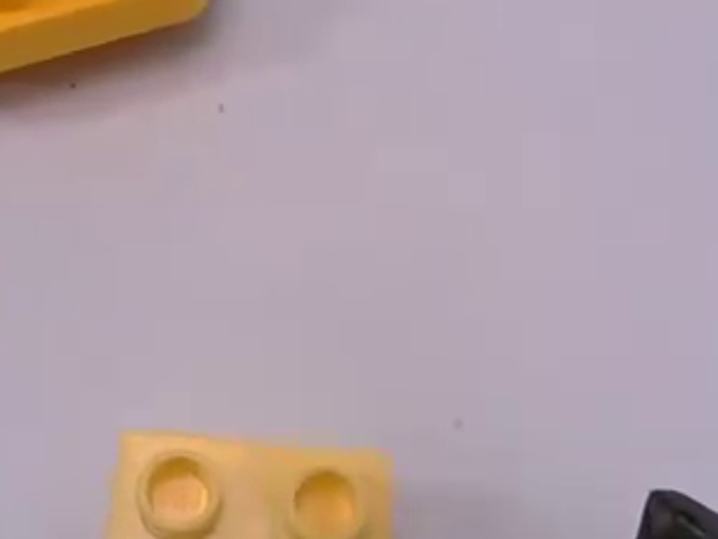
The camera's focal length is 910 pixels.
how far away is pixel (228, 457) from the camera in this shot Roughly 4.1 inches.
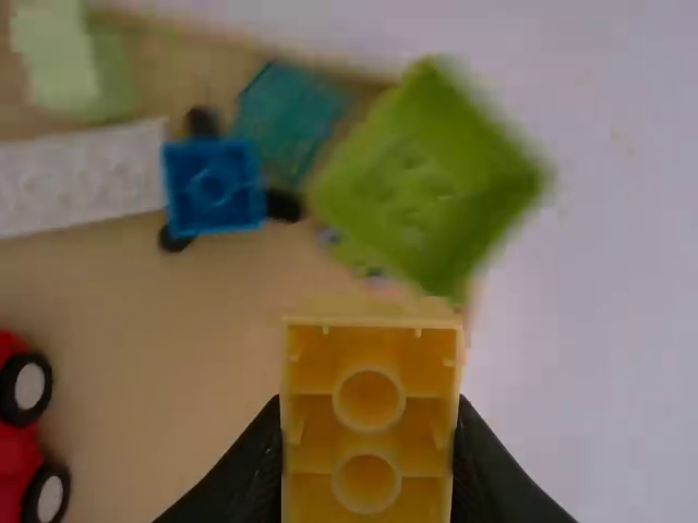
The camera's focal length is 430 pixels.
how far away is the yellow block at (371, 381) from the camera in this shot Roughly 3.0 inches.
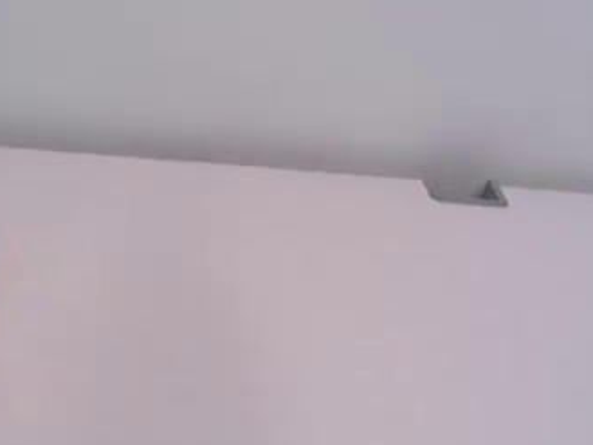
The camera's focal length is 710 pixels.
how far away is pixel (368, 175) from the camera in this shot Roughly 24.6 inches.
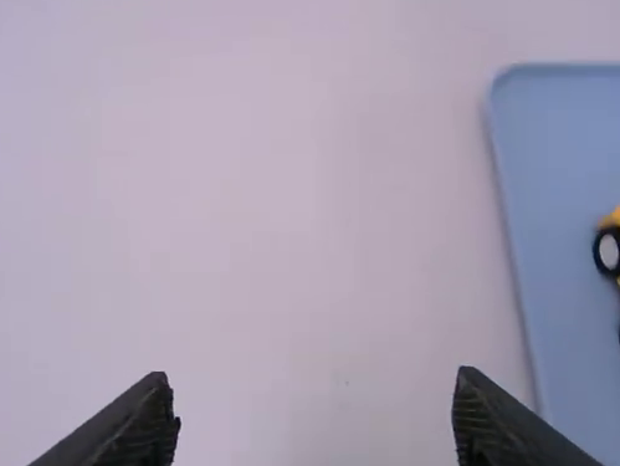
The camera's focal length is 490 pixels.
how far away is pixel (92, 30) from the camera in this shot Roughly 14.1 inches.
